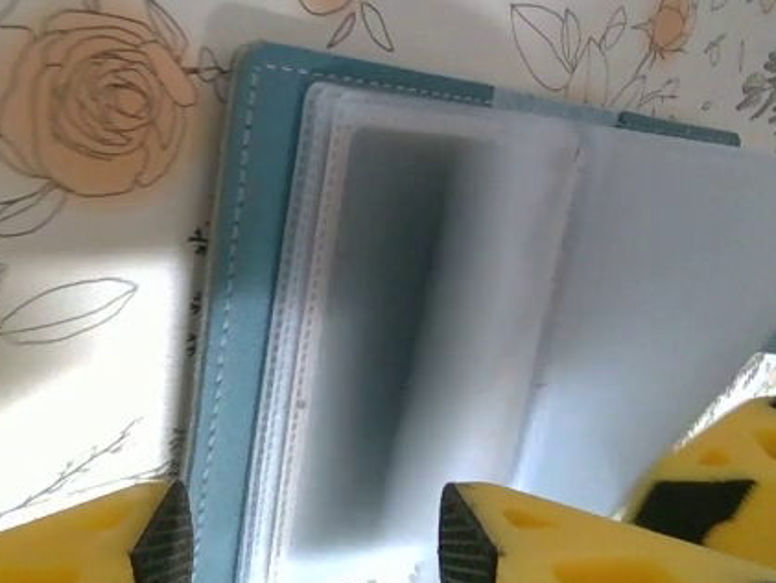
To point right at the teal card holder at (x=253, y=270), I need to shift 1.0 cm to the left and 1.8 cm up.
In camera coordinates, the teal card holder at (x=253, y=270) has a depth of 11.8 cm.
